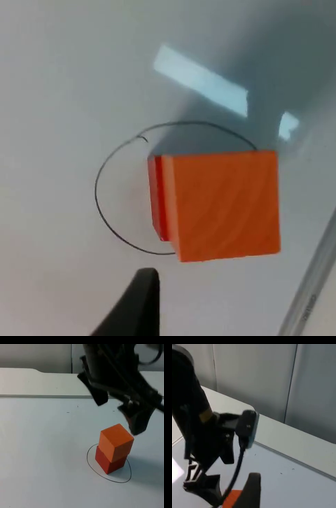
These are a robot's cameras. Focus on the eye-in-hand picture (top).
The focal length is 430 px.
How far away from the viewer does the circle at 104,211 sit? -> 294 millimeters
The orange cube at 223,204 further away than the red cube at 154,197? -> no
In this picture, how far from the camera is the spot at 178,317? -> 306 millimeters
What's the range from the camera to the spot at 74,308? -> 299 millimeters
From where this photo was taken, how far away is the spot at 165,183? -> 226 millimeters
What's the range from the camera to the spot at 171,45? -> 288 millimeters
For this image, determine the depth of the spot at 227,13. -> 290 millimeters
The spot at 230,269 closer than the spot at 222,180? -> no
